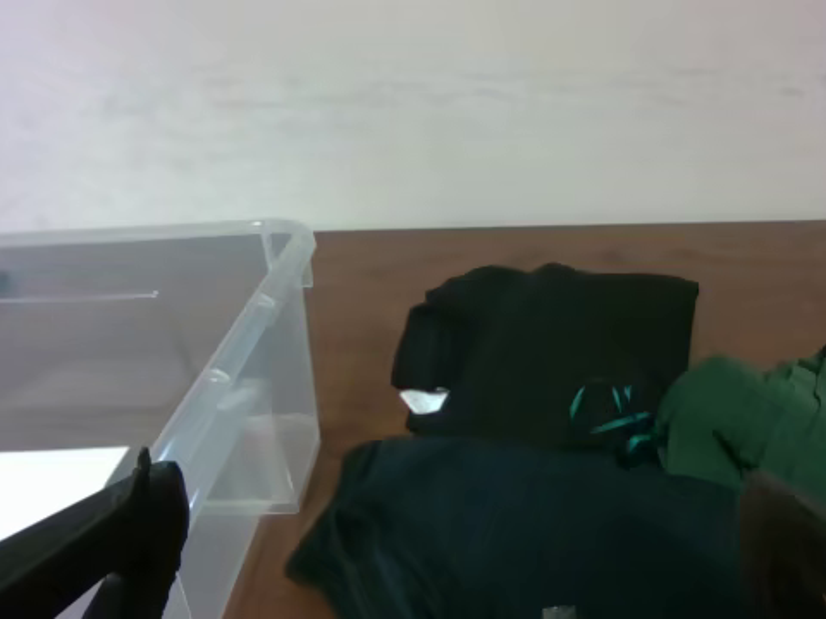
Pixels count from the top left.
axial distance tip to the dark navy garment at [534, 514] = 11.3 cm
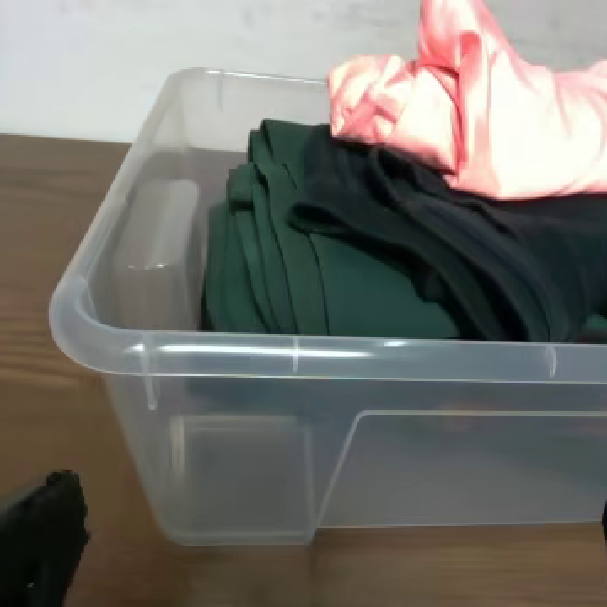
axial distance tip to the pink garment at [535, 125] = 17.8 cm
